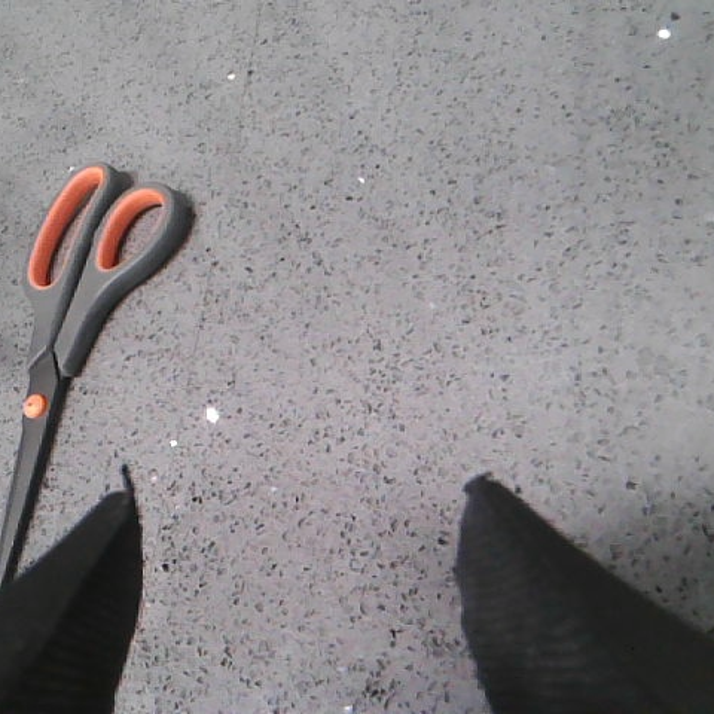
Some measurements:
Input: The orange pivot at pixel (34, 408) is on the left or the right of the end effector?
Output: left
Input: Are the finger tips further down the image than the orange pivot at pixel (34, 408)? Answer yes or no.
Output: yes
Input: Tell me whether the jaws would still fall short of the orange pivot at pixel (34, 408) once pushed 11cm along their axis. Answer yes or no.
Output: yes
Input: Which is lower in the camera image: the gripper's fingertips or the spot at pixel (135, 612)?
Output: the spot at pixel (135, 612)
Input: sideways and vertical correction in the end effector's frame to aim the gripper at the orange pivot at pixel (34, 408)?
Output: 10.9cm to the left and 5.9cm down
